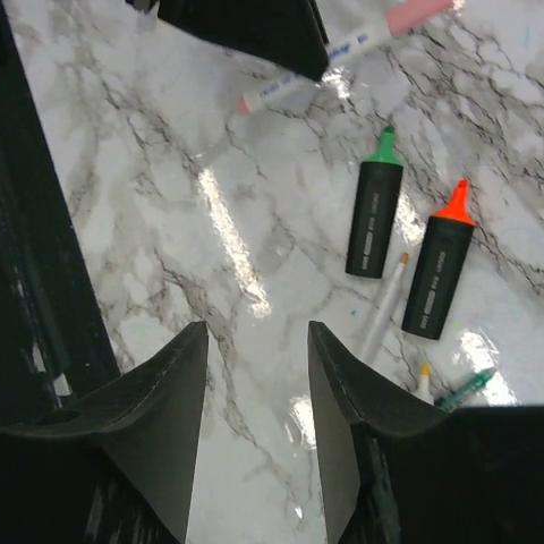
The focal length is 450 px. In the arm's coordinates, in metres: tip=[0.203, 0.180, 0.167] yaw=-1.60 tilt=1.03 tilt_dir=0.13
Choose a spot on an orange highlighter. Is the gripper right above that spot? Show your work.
Orange highlighter: at (449, 229)
Spot straight below the gripper: (326, 335)
Gap right in the picture ≈ 0.079 m
Gap up in the picture ≈ 0.061 m
Picture right, in the arm's axes = (cos(yaw), sin(yaw)) = (cos(-1.60), sin(-1.60)) = (-0.029, -1.000)
Picture up, in the arm's axes = (-sin(yaw), cos(yaw)) = (1.000, -0.029)
Move = gap right × picture right + gap up × picture up = 0.079 × (-0.029, -1.000) + 0.061 × (1.000, -0.029) = (0.059, -0.081) m
Goal = tip + move = (0.203, 0.180) + (0.059, -0.081) = (0.262, 0.099) m
Distance to move = √(0.059² + (-0.081)²) = 0.100 m
Lined up (within 0.02 m)? 0.100 ≥ 0.02, so no
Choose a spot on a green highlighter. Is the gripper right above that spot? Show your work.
Green highlighter: at (381, 170)
Spot straight below the gripper: (326, 335)
Gap right in the picture ≈ 0.041 m
Gap up in the picture ≈ 0.102 m
Picture right, in the arm's axes = (cos(yaw), sin(yaw)) = (cos(-1.60), sin(-1.60)) = (-0.029, -1.000)
Picture up, in the arm's axes = (-sin(yaw), cos(yaw)) = (1.000, -0.029)
Move = gap right × picture right + gap up × picture up = 0.041 × (-0.029, -1.000) + 0.102 × (1.000, -0.029) = (0.101, -0.044) m
Goal = tip + move = (0.203, 0.180) + (0.101, -0.044) = (0.304, 0.136) m
Distance to move = √(0.101² + (-0.044)²) = 0.110 m
Lined up (within 0.02 m)? 0.110 ≥ 0.02, so no
